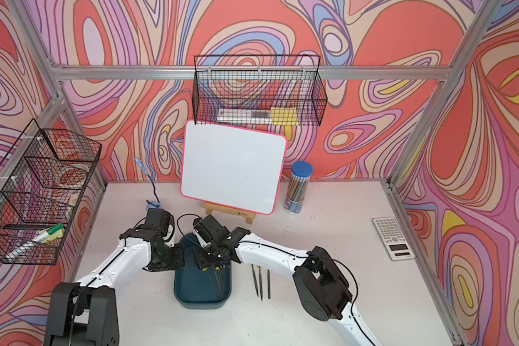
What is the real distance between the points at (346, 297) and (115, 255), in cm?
47.1
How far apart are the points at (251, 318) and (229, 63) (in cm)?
76.2
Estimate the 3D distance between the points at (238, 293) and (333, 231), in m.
0.410
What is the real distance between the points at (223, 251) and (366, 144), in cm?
74.3
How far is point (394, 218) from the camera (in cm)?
109.3
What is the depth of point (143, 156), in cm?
116.9
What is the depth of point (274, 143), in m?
0.964
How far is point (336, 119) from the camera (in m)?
1.057
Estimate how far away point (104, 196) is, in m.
1.187
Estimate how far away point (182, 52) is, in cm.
89.1
